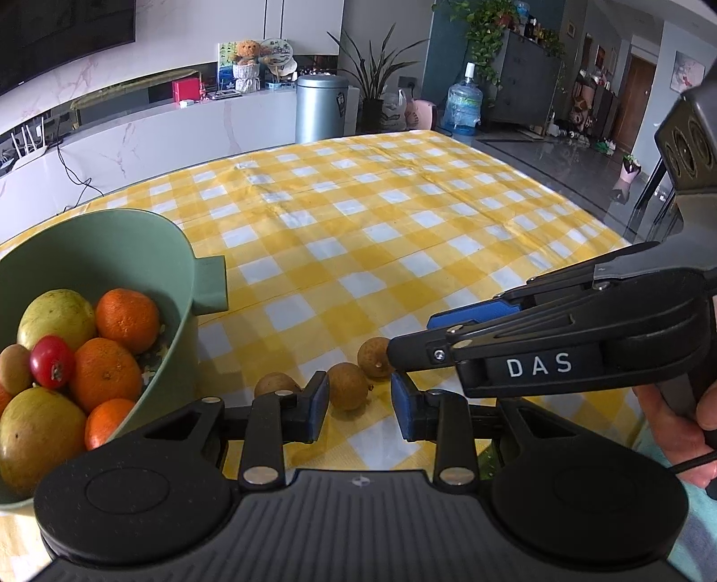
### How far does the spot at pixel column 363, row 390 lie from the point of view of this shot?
0.178 meters

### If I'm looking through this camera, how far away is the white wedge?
I can't spot any white wedge.

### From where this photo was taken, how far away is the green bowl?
0.180 meters

